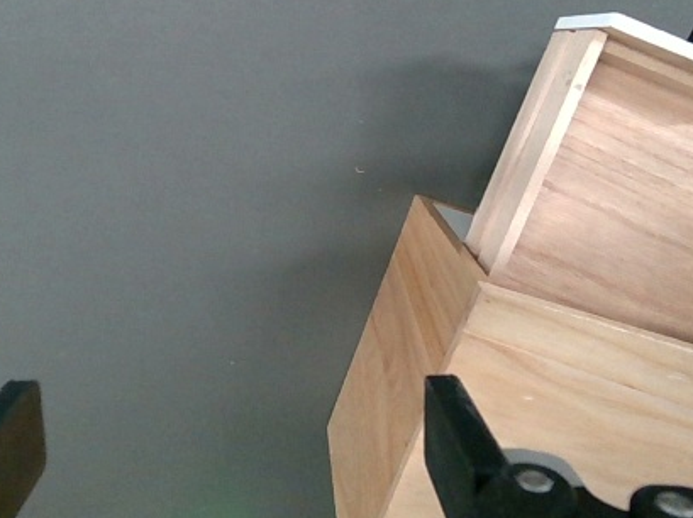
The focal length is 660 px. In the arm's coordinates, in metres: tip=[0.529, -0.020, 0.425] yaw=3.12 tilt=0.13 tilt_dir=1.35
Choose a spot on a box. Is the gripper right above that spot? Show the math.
Box: pixel (576, 420)
Where the gripper would land: (278, 138)
Gap right in the picture ~ 0.192 m
Gap up in the picture ~ -0.152 m
Picture right, in the arm's axes = (cos(yaw), sin(yaw)) = (cos(3.12), sin(3.12)) = (-1.000, 0.022)
Picture up, in the arm's axes = (-sin(yaw), cos(yaw)) = (-0.022, -1.000)
Move = gap right * picture right + gap up * picture up = 0.192 * (-1.000, 0.022) + (-0.152) * (-0.022, -1.000) = (-0.189, 0.156) m
Target = tip + move = (0.529, -0.020) + (-0.189, 0.156) = (0.340, 0.136) m
Length of the move = sqrt((-0.189)**2 + 0.156**2) = 0.245 m
Lined up (within 0.02 m)? 0.245 >= 0.02, so no
